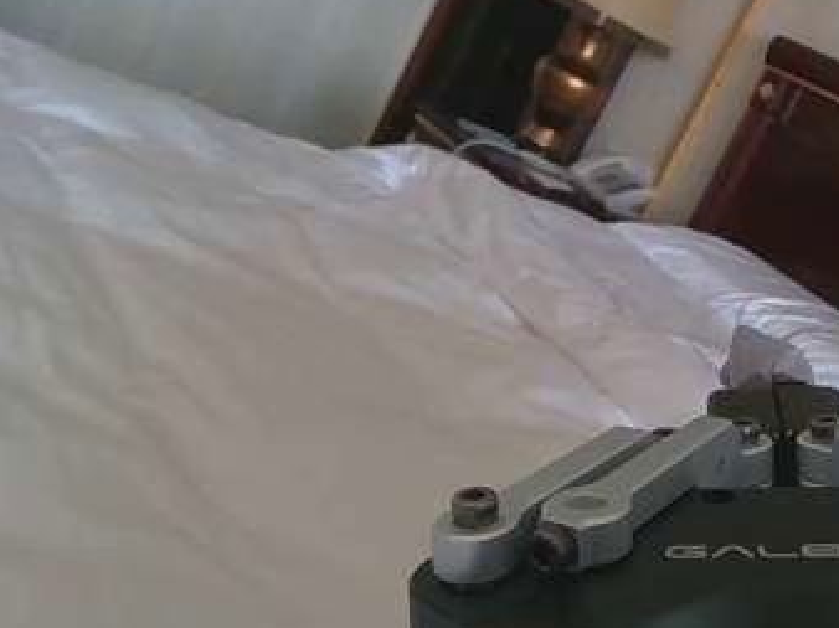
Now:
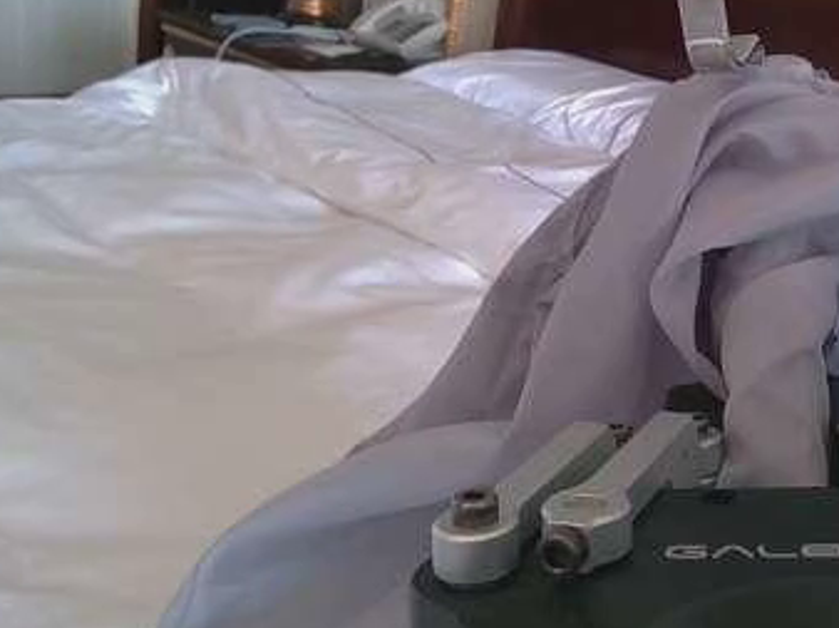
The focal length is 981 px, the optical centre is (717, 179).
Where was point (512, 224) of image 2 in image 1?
[678, 394]
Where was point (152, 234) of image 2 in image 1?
[377, 293]
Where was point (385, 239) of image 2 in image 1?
[567, 370]
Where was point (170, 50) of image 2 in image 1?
[413, 136]
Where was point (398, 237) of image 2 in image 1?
[577, 372]
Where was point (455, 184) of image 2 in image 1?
[639, 341]
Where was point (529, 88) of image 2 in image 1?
[714, 274]
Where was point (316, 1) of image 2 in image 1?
[548, 135]
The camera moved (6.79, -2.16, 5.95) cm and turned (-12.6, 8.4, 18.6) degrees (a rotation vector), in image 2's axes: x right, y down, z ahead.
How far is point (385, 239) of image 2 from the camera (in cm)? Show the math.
In image 1: (567, 370)
Lens distortion: small
Corrected for the turn = (567, 370) rotated by (12.6, -8.4, -18.6) degrees = (458, 219)
Parallax in x = 458 - 385 = 73 px
Pixels from centre = 458 - 717 = -259 px
Depth = (focal length × move right - pixels from centre × move ahead) / parallax = (981 × 6.79 - (-259) × 5.95) / 73 = (6660.99 - (-1541.05)) / 73 = 8202.04 / 73 = 112.4 cm
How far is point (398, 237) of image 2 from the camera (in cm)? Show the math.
In image 1: (577, 372)
Lens distortion: small
Corrected for the turn = (577, 372) rotated by (12.6, -8.4, -18.6) degrees = (469, 217)
Parallax in x = 469 - 398 = 71 px
Pixels from centre = 469 - 717 = -248 px
Depth = (focal length × move right - pixels from centre × move ahead) / parallax = (981 × 6.79 - (-248) × 5.95) / 71 = (6660.99 - (-1475.6)) / 71 = 8136.59 / 71 = 114.6 cm
